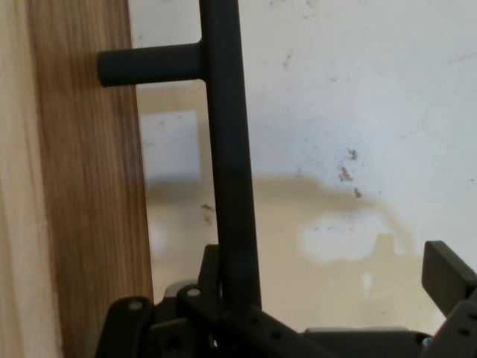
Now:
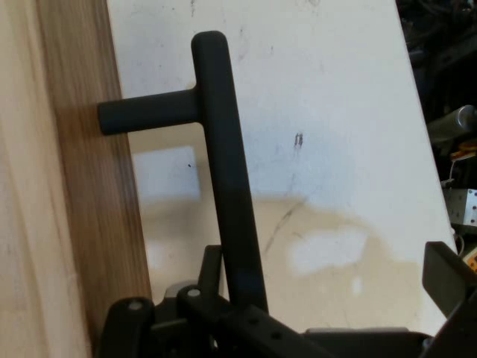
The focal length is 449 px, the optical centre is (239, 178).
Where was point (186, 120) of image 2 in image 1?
moved
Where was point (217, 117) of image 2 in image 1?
moved
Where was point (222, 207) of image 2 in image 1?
moved
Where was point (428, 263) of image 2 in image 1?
on the gripper
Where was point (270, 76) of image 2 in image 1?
out of view
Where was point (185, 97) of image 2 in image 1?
moved
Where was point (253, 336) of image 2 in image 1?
on the gripper
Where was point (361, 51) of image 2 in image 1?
out of view
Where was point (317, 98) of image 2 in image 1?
out of view
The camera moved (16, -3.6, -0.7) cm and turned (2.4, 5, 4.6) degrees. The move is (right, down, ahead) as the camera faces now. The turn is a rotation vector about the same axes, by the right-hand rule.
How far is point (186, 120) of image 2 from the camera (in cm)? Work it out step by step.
Match in image 1: it moved, so can't triangulate
Depth ≈ 17.1 cm
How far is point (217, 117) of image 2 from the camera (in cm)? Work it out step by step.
Match in image 1: it moved, so can't triangulate
Depth ≈ 15.9 cm
